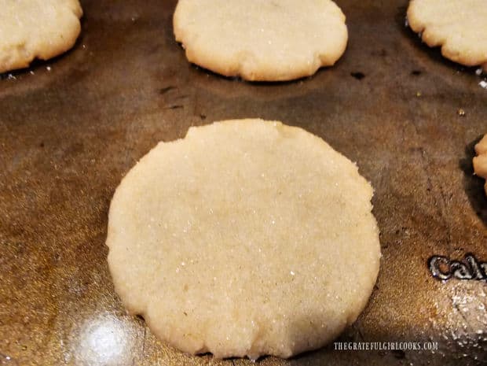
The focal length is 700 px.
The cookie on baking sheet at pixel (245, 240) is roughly 2.7 inches across.
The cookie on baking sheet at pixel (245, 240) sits 6.9 inches from the camera.
